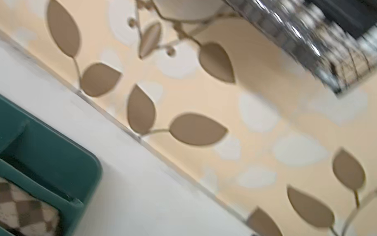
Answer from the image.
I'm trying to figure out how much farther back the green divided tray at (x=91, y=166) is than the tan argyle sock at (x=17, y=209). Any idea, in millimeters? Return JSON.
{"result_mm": 74}

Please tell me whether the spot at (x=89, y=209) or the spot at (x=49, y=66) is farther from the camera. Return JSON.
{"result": "spot at (x=49, y=66)"}

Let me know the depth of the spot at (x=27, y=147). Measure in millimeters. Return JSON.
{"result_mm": 356}

